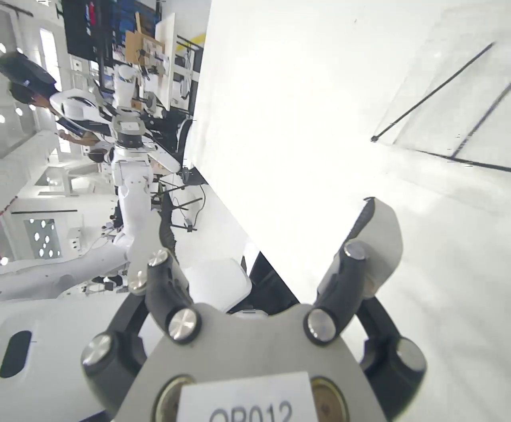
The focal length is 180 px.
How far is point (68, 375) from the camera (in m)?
0.271
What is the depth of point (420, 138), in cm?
16.7
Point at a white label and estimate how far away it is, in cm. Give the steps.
Location: (282, 397)
Opposite edges: (180, 397), (312, 397)
Span in pixels = 312 - 180 = 132 px
True span ≈ 3.2 cm
Depth = focal length · true span / span in pixels = 180 · 3.2 / 132 = 4.4 cm
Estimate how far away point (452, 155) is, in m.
0.151
